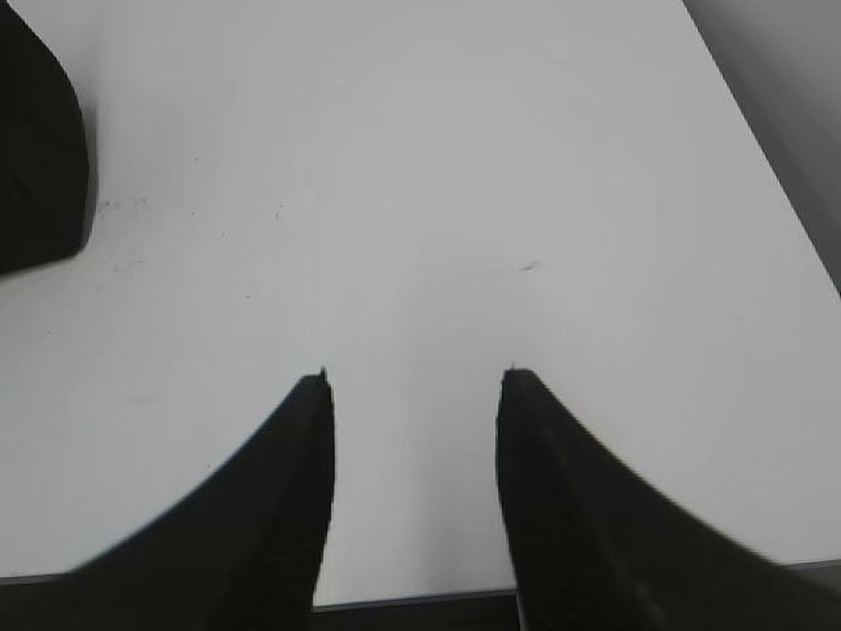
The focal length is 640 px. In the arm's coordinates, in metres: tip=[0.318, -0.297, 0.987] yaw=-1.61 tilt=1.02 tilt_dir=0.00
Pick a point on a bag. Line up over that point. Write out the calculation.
Bag: pixel (33, 158)
Spot straight below the gripper: (437, 603)
Offset right in the image: about -0.229 m
Offset up in the image: about 0.234 m
Image right, in the arm's axes = (cos(yaw), sin(yaw)) = (cos(-1.61), sin(-1.61)) = (-0.039, -0.999)
Image up, in the arm's axes = (-sin(yaw), cos(yaw)) = (0.999, -0.039)
Move = offset right * image right + offset up * image up = -0.229 * (-0.039, -0.999) + 0.234 * (0.999, -0.039) = (0.243, 0.220) m
Goal = tip + move = (0.318, -0.297) + (0.243, 0.220) = (0.561, -0.077) m
Length of the move = sqrt(0.243^2 + 0.220^2) = 0.328 m
Lined up before the move (within 0.02 m)? 0.328 >= 0.02, so no
